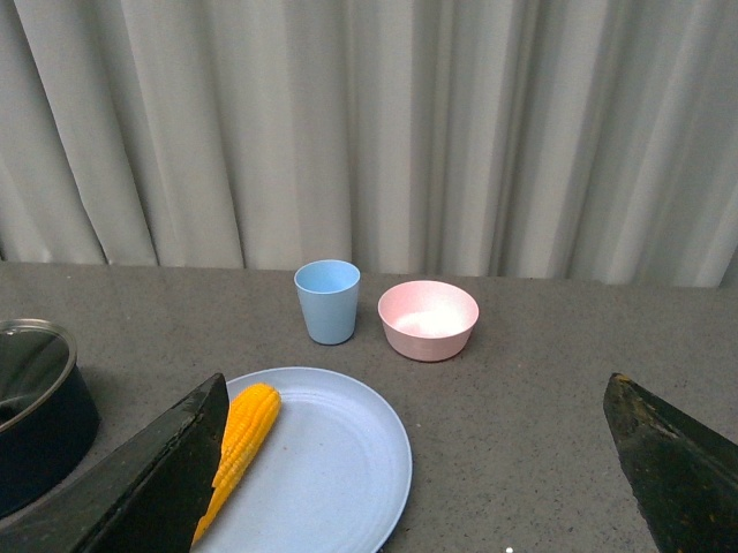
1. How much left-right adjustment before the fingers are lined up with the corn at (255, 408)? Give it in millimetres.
left by 112 millimetres
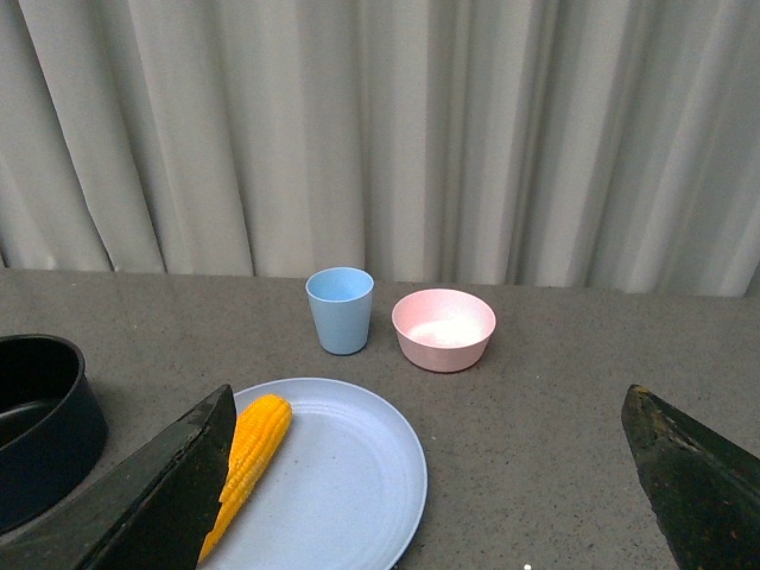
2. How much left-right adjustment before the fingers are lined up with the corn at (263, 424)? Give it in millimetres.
left by 111 millimetres
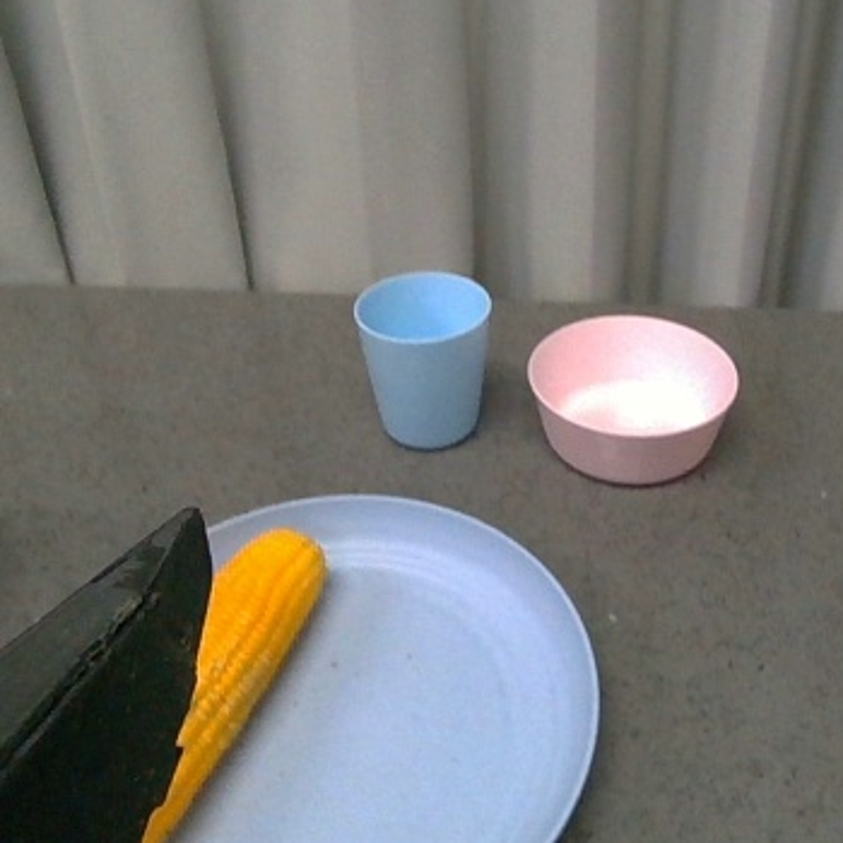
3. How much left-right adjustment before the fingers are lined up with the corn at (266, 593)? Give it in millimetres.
left by 111 millimetres
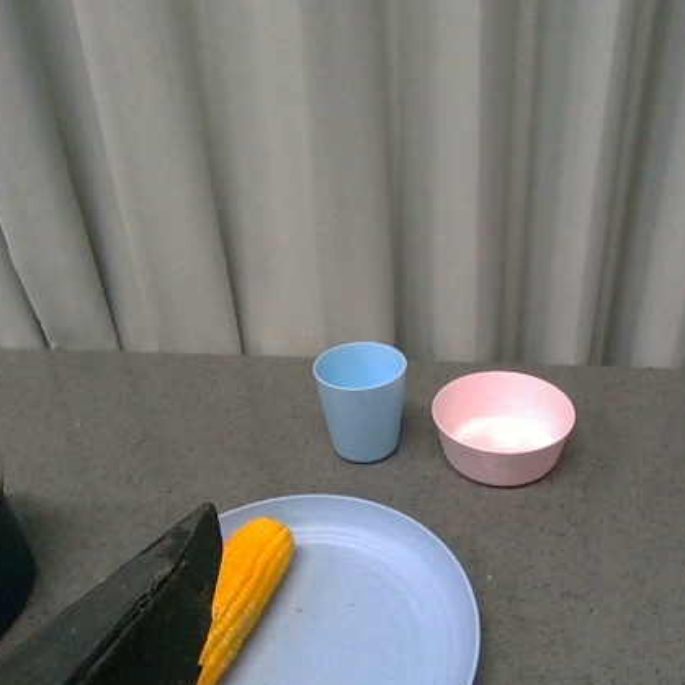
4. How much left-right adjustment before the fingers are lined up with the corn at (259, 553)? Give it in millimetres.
left by 112 millimetres
